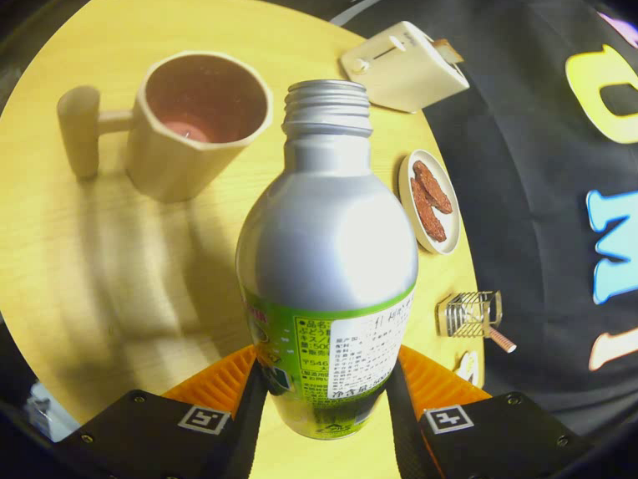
The photo places the round wooden desk at [120, 279] at a depth of 18.8 centimeters.
Looking through the camera, the silver uncapped metal bottle at [328, 254] is about 7.2 centimeters away.
The Euclidean distance from the silver uncapped metal bottle at [328, 254] to the beige faceted handled cup at [195, 125] measures 24.3 centimeters.
Of the beige faceted handled cup at [195, 125] and the surface at [409, 399], the one in front from the camera's view is the surface at [409, 399].
Relative to the camera, the surface at [149, 344] sits at a depth of 18.8 centimeters.
